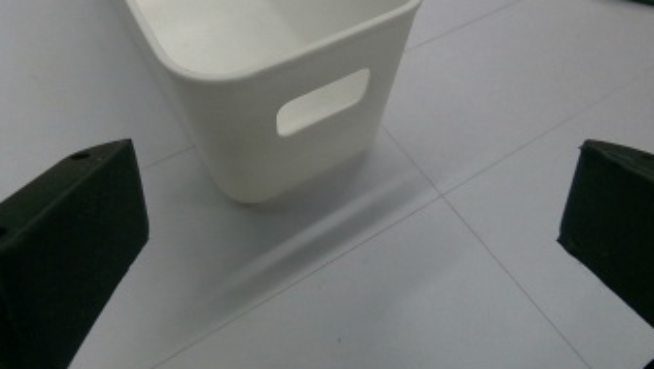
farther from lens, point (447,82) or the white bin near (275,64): point (447,82)
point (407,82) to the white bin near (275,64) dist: 14.4 centimetres
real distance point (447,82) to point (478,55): 3.4 centimetres
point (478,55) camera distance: 26.6 centimetres
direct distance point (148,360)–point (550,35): 29.9 centimetres
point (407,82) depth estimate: 25.2 centimetres
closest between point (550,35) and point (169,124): point (169,124)
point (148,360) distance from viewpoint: 16.9 centimetres
